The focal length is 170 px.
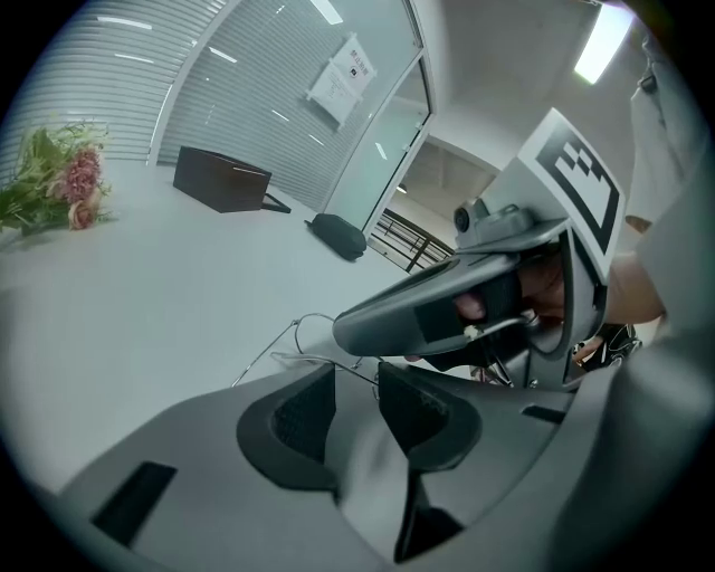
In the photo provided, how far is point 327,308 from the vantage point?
19.8 centimetres

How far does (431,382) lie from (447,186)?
13.178 feet

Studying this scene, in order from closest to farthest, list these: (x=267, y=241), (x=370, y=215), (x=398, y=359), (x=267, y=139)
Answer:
(x=398, y=359)
(x=267, y=241)
(x=267, y=139)
(x=370, y=215)

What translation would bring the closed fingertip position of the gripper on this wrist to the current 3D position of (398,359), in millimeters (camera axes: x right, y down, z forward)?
(41, 34, 70)

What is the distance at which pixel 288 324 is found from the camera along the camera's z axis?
0.150 meters

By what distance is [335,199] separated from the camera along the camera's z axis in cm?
131.3

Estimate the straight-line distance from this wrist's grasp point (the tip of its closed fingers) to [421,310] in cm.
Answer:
6.1

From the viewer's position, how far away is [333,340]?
162 mm

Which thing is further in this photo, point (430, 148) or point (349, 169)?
point (430, 148)

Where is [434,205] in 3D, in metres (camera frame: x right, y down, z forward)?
(1.839, -1.822, 3.540)

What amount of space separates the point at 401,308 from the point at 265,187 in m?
0.422

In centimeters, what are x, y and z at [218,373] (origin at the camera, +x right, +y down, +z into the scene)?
(-8.8, 5.8, 8.3)

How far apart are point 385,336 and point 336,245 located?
11.97 inches

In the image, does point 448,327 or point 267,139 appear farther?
point 267,139

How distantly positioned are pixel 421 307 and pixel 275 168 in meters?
0.999

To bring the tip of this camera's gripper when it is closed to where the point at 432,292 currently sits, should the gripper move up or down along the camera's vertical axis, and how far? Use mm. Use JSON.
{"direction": "up", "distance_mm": 49}

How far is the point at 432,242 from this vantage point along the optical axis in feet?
6.953

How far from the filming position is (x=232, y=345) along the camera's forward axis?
0.340 ft

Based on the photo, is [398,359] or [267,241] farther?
[267,241]

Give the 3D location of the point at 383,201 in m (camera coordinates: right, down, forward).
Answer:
(0.372, -1.067, 2.076)

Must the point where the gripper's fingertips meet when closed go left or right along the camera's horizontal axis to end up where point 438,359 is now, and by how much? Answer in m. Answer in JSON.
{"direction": "right", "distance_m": 0.057}

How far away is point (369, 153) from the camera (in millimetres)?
1293

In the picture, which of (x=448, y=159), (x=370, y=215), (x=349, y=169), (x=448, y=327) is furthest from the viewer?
(x=448, y=159)

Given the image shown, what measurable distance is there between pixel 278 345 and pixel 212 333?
5.2 centimetres

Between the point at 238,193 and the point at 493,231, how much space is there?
39.3cm

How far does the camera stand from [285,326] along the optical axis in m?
0.145

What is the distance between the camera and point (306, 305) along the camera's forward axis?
18.4 centimetres
